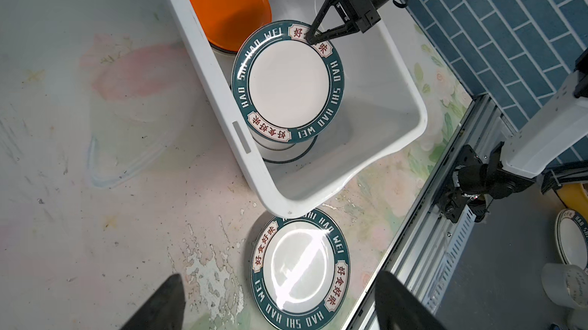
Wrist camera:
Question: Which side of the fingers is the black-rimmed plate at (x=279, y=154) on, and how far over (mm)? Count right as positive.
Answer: 7

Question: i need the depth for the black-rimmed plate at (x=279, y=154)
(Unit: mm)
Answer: 461

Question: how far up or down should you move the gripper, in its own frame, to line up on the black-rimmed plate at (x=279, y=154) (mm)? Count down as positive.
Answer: 146

